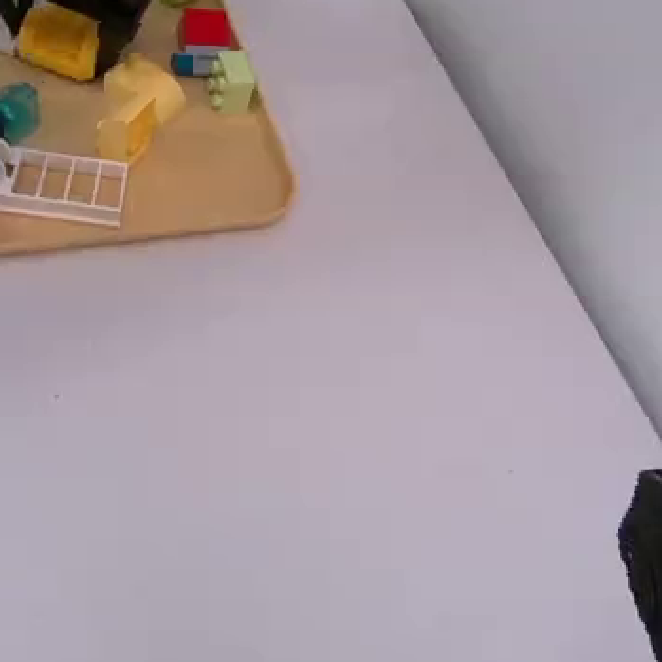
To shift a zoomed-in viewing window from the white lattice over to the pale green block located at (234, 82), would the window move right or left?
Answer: Right
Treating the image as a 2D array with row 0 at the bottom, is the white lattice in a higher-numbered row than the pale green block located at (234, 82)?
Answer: No
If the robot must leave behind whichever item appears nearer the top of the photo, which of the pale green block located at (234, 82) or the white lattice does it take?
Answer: The white lattice
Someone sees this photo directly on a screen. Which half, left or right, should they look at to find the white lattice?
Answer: Left
